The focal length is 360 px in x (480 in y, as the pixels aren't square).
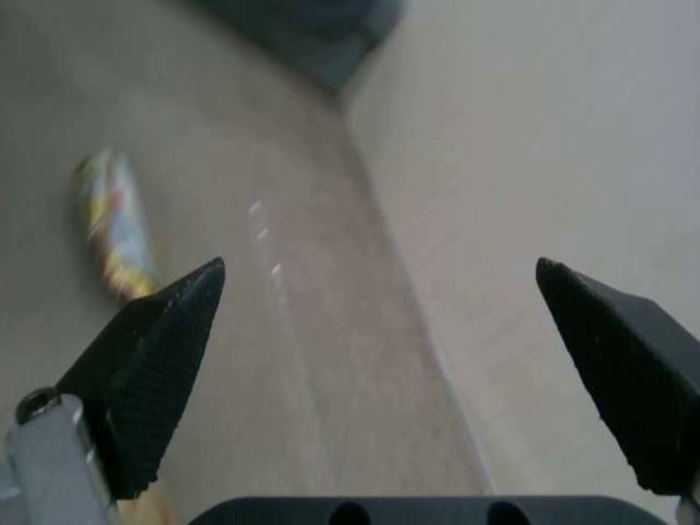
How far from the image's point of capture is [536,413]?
2.296 ft

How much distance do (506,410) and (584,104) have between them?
1.524 ft

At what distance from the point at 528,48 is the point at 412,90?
24.3 cm

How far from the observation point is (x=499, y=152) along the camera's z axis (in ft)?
2.346

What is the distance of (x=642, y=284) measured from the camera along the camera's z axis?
597 millimetres

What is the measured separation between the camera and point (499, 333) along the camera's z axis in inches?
28.86

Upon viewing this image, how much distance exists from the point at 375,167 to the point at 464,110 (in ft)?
0.756

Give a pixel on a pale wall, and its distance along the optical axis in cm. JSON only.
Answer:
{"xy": [554, 145], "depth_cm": 66.0}

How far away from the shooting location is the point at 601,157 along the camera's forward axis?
62.1 cm

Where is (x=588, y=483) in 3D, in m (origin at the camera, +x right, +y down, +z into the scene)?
(0.444, 0.303, 0.655)

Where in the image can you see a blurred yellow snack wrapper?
(117, 225)

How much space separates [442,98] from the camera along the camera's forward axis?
0.776 meters

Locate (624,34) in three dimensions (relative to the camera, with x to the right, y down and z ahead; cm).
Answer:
(46.6, -29.5, 59.4)

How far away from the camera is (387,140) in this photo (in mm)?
857

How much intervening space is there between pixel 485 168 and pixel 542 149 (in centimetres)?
10.7

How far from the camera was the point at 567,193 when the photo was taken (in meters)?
0.653
